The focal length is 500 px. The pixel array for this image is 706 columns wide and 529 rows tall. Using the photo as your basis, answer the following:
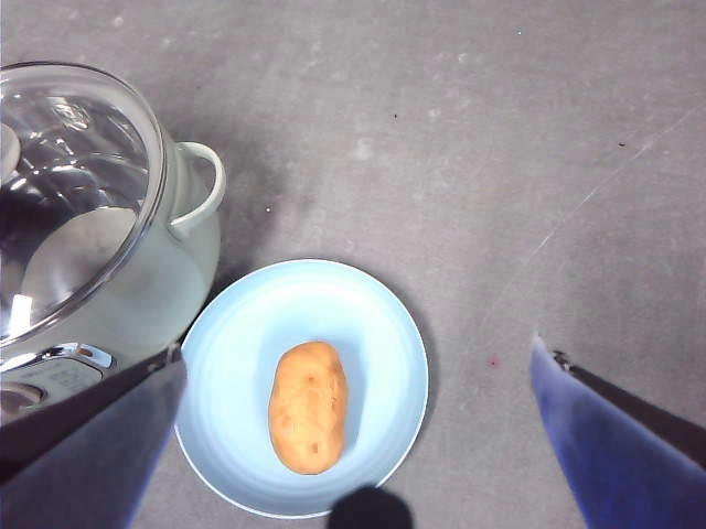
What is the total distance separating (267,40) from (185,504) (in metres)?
0.49

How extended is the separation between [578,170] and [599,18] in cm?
21.5

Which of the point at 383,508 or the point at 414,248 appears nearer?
the point at 383,508

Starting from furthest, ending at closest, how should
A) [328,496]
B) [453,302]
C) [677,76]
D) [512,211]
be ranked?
1. [677,76]
2. [512,211]
3. [453,302]
4. [328,496]

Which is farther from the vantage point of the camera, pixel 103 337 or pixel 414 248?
pixel 414 248

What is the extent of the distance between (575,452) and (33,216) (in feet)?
1.66

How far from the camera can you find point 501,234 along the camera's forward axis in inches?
18.04

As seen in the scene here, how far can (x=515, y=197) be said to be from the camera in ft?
1.55

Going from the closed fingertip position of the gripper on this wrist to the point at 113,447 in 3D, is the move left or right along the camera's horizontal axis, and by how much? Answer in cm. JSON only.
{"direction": "left", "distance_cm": 3.9}

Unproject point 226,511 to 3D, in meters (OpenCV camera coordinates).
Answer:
(-0.101, 0.187, 0.374)

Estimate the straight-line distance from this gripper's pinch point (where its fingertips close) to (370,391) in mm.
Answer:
281

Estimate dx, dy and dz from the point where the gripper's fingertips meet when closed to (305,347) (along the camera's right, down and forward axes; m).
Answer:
(-0.043, 0.038, 0.239)

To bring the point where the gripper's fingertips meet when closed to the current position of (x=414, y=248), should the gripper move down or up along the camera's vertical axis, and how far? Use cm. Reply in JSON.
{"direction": "up", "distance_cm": 3.9}

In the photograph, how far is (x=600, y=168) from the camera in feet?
1.58

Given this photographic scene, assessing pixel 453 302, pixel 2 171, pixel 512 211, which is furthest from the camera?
pixel 512 211

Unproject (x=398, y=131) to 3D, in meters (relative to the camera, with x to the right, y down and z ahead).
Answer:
(0.038, -0.136, 0.516)

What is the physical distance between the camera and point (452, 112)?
20.51 inches

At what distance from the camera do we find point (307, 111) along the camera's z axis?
534mm

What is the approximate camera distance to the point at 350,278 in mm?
428

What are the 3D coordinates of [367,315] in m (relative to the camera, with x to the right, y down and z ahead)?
(0.005, 0.045, 0.425)

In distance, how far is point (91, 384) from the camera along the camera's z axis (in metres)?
0.35

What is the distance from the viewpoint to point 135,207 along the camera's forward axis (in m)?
0.47

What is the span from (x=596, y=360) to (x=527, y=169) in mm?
191

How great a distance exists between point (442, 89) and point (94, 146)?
1.133ft

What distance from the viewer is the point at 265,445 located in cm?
38.8

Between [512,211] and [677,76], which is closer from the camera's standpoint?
[512,211]

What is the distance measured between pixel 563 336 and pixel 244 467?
275mm
